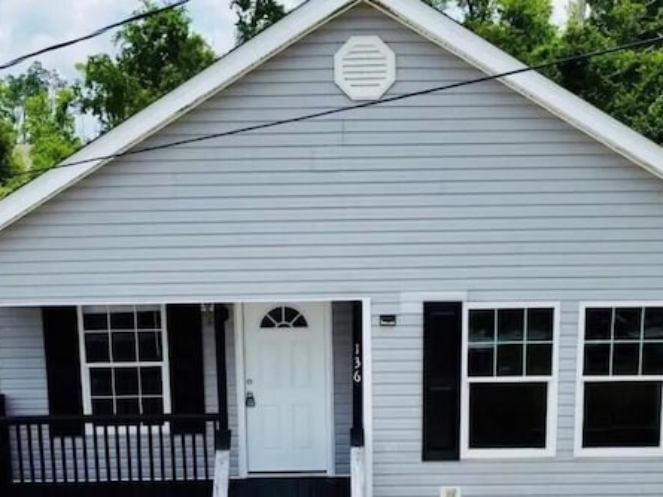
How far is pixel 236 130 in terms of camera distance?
675cm

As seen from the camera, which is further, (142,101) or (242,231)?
(142,101)

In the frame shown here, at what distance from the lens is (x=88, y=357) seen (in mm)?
7965

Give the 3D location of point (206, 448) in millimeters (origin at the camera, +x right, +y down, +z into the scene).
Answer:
(-1244, 2001, 7580)

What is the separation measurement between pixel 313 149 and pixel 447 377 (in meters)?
2.50

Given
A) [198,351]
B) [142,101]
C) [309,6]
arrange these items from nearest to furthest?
[309,6], [198,351], [142,101]

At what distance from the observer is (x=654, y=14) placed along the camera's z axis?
2562 cm

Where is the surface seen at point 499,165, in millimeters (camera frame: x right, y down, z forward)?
(1543, -758, 6781)

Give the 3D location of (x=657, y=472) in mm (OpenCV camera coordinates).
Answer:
(3220, 2216, 7198)

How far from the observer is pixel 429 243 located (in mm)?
6918

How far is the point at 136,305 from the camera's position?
7828 mm

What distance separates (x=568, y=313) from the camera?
698 centimetres

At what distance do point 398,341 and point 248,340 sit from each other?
5.73 feet

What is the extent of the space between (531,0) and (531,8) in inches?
10.8

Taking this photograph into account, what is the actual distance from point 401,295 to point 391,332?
0.38 m

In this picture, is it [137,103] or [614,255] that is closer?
[614,255]

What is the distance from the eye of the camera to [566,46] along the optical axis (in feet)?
67.5

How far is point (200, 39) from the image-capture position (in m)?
24.7

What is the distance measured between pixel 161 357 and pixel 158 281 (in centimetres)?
133

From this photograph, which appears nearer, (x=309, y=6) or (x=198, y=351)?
(x=309, y=6)

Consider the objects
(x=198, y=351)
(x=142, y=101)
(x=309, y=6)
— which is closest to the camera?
(x=309, y=6)

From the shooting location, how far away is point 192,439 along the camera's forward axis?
7470 mm

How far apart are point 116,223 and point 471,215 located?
127 inches
